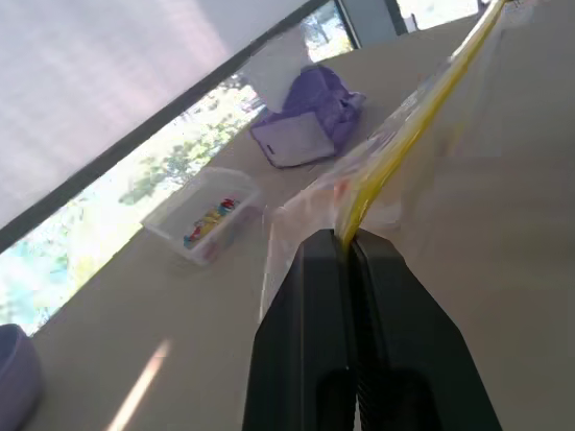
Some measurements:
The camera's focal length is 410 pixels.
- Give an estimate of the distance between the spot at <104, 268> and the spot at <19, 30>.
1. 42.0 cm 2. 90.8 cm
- 1
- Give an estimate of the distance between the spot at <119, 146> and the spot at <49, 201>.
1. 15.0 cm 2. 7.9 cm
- 1
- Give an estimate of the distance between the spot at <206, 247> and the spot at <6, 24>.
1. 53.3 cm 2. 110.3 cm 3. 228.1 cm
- 1
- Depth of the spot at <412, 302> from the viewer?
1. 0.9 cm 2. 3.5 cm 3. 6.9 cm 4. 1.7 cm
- 3
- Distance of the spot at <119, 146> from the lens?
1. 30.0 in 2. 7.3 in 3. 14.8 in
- 1
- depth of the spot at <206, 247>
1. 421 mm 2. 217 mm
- 1
